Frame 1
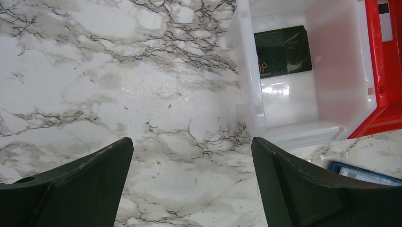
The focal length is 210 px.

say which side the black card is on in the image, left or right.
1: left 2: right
2: right
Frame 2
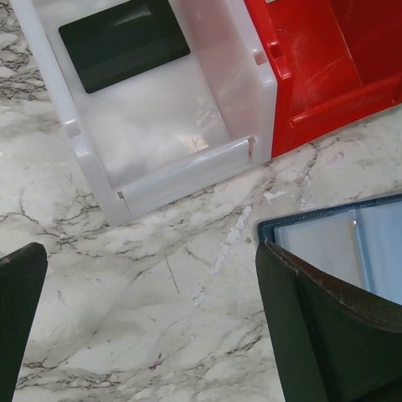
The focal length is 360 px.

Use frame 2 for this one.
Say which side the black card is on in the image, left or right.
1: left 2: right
1: left
